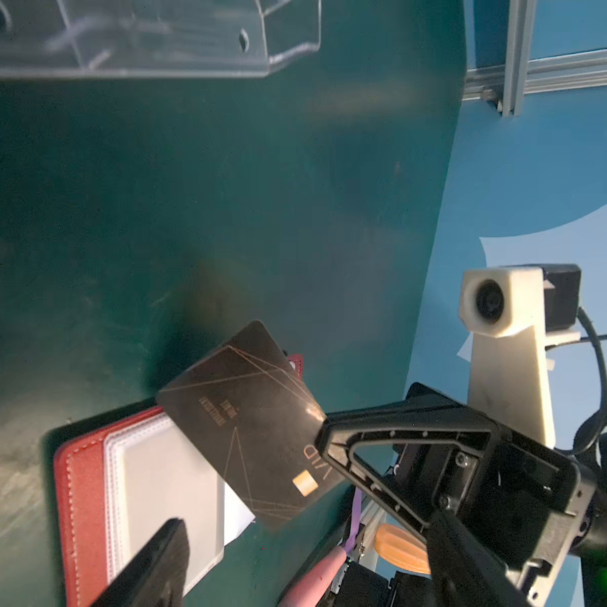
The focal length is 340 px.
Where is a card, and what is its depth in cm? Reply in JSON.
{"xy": [243, 405], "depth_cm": 14.3}
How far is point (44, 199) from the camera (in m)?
0.099
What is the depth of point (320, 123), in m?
0.218
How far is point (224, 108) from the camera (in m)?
0.149
